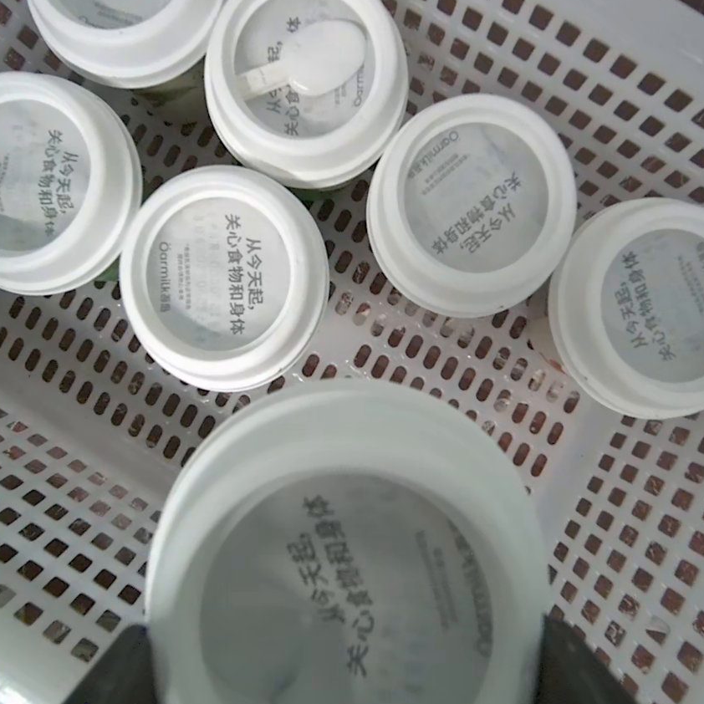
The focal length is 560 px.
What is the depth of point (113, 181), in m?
0.190
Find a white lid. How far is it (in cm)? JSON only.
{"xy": [28, 152], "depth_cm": 19.7}
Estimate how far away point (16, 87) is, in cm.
18.8
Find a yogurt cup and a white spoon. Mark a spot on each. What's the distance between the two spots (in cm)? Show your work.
Yogurt cup: pixel (223, 260), depth ~ 19.5 cm
White spoon: pixel (323, 51), depth ~ 19.6 cm
Gap in the image plane ~ 7.6 cm
Depth gap = 19.6 - 19.5 = 0.1 cm
Total distance = sqrt(gap in the image plane**2 + depth gap**2) = sqrt(7.6**2 + 0.1**2) = 7.6 cm
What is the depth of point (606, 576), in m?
0.219
